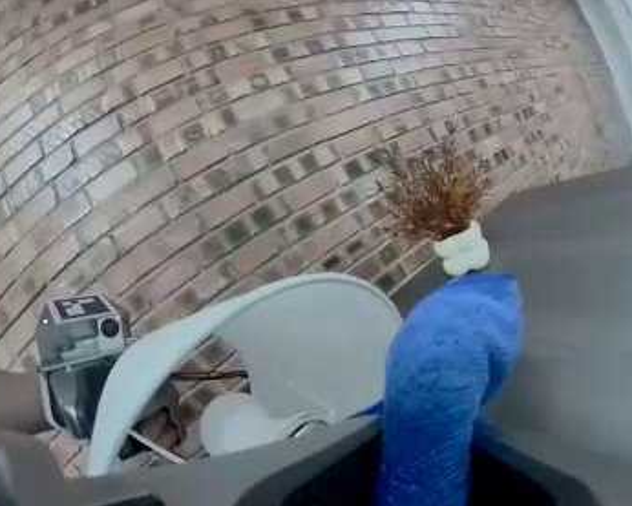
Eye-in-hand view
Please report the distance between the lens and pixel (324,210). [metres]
Roughly 0.699 metres.
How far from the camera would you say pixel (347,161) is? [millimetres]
Close to 724 millimetres.
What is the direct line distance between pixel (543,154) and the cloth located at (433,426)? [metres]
roughly 1.466 metres
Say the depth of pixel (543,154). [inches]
Around 38.7 inches.
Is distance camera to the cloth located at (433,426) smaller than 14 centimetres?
yes
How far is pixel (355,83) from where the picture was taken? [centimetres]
About 74.4 centimetres from the camera.
